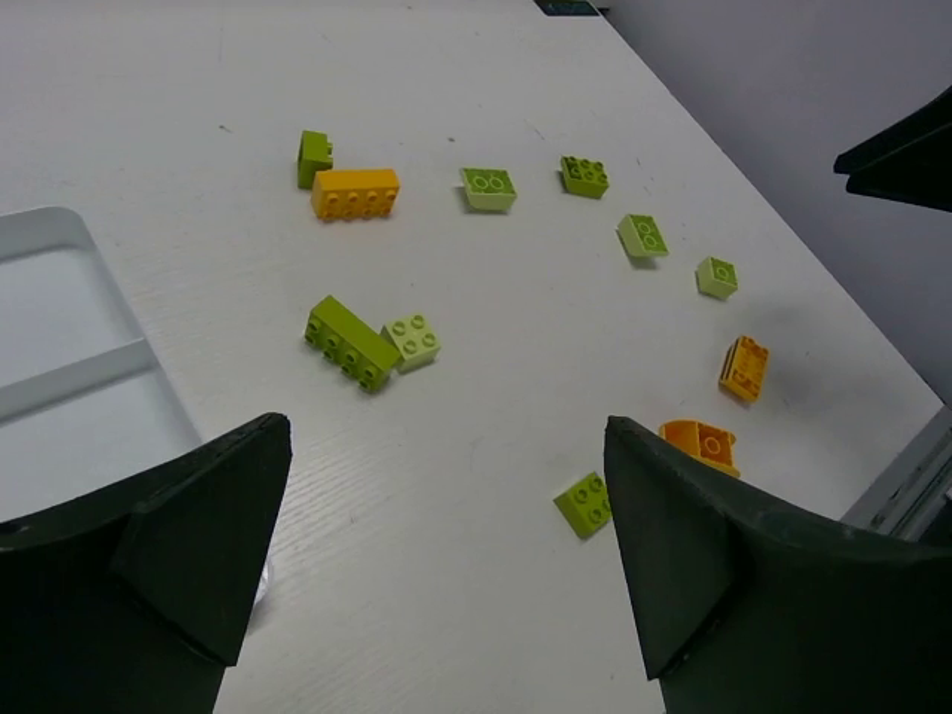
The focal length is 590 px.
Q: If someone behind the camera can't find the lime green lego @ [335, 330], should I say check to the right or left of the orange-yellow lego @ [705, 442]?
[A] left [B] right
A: [A] left
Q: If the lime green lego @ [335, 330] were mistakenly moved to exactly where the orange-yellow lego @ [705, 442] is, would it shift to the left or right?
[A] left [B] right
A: [B] right
